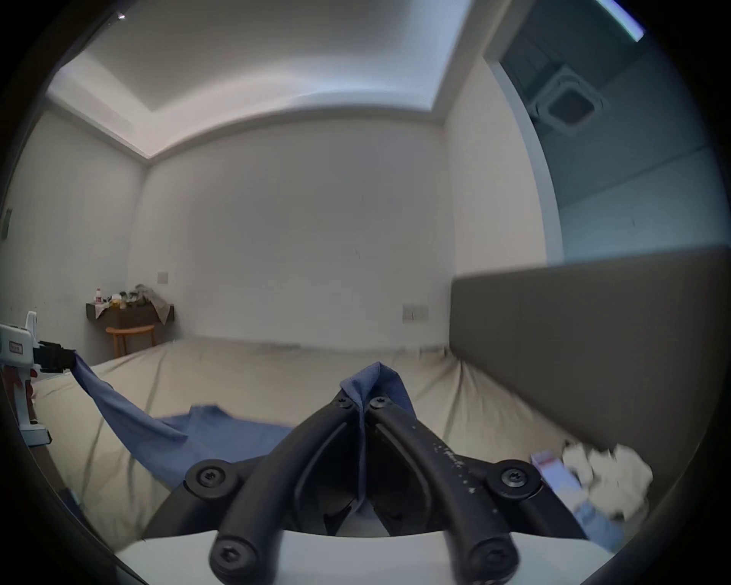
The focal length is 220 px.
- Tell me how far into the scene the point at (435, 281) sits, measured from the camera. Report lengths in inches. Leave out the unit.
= 56.9
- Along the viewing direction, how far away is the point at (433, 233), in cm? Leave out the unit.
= 144.4
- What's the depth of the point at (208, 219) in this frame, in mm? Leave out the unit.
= 1408
